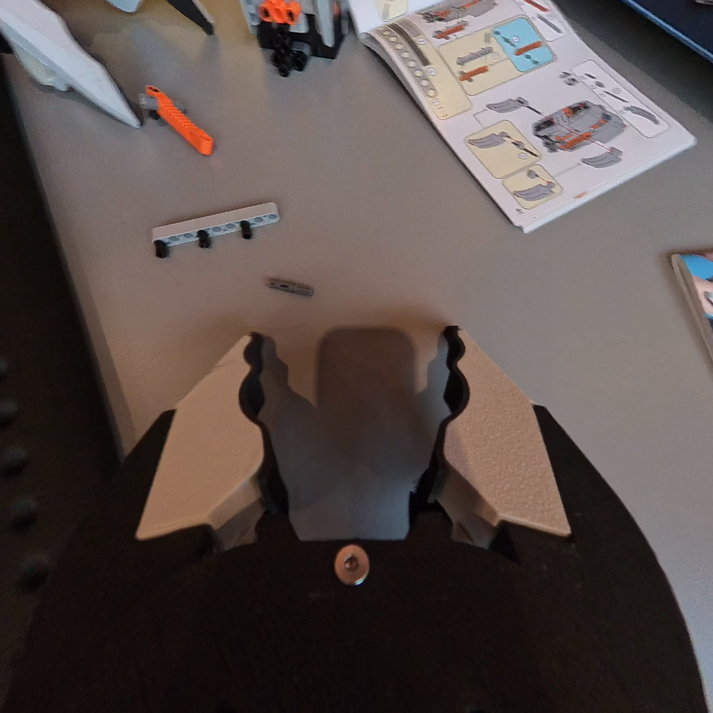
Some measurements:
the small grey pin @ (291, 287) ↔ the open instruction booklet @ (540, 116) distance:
190mm
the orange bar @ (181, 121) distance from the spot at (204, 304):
120mm
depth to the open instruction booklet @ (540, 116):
186mm
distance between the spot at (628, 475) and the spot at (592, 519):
102mm
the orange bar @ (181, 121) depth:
183mm
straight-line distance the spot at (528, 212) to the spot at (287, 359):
156mm
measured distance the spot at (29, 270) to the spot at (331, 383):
163mm
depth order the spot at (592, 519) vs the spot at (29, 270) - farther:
The spot at (29, 270)
